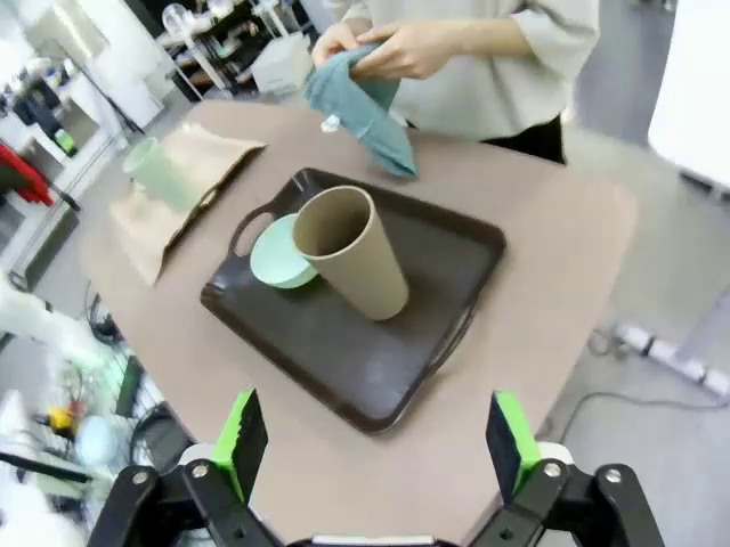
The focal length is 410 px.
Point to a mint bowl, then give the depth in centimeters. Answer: (275,256), 55.8 cm
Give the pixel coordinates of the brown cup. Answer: (355,266)
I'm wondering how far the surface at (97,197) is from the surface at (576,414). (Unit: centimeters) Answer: 404.7
